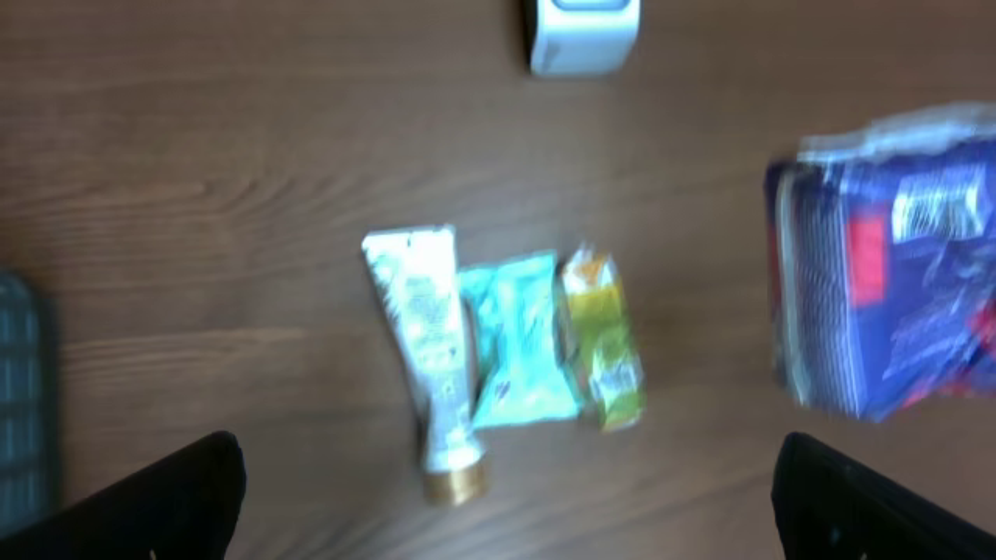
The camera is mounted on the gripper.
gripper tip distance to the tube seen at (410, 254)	0.33 meters.
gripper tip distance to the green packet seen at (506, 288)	0.32 meters.
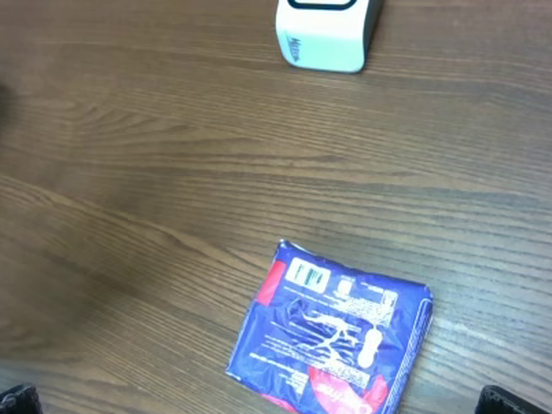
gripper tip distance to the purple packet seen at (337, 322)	0.25 meters.
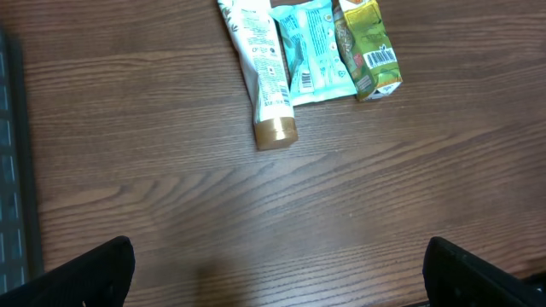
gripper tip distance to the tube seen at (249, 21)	0.30 meters.
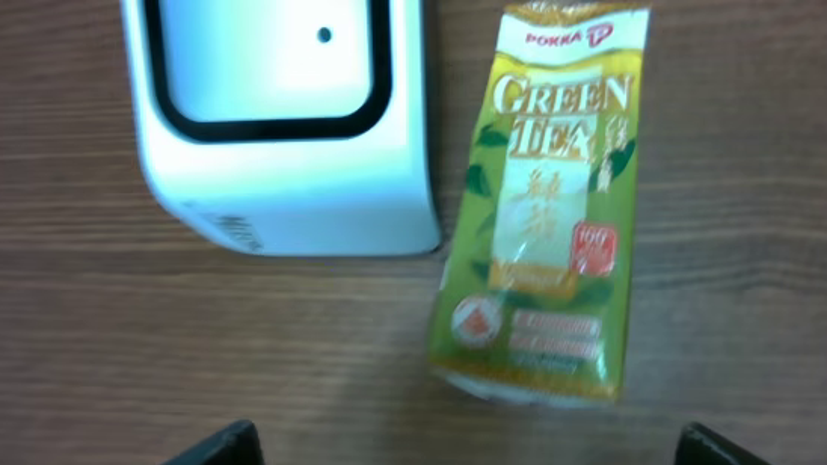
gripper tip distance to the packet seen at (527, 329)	0.05 meters.
